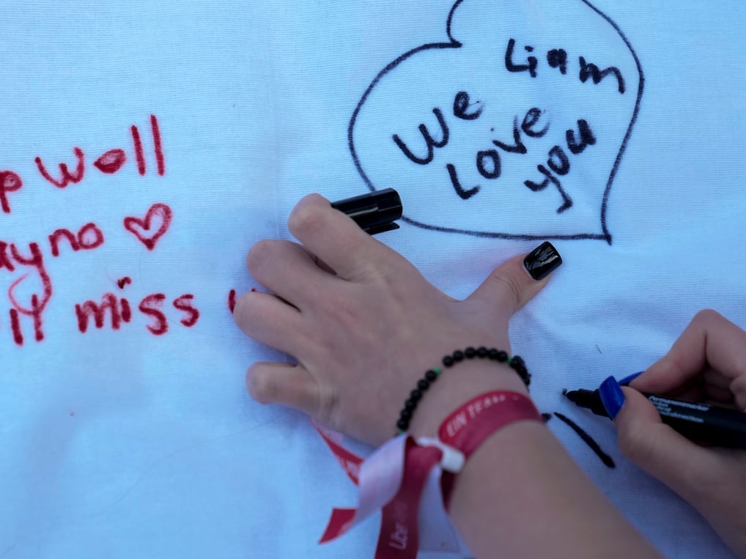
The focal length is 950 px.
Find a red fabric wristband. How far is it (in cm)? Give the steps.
Location: (481, 426)
Opposite edges: (441, 480), (517, 393)
Size in the image = sqrt((517 - 441)^2 + (480 - 393)^2) = 116 px
True size ≈ 4.8 cm
Depth = focal length * true size / size in the image = 950 * 4.8 / 116 = 39.3 cm
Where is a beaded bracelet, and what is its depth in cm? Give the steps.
Location: (451, 363)
Opposite edges: (394, 424), (519, 357)
Size in the image = sqrt((519 - 394)^2 + (424 - 357)^2) = 142 px
True size ≈ 6.2 cm
Depth = focal length * true size / size in the image = 950 * 6.2 / 142 = 41.5 cm
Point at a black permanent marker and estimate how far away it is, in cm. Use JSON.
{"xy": [730, 427], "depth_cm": 42.3}
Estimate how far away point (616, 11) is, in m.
0.549
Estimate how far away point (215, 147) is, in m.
0.501
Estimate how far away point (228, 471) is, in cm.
45.7
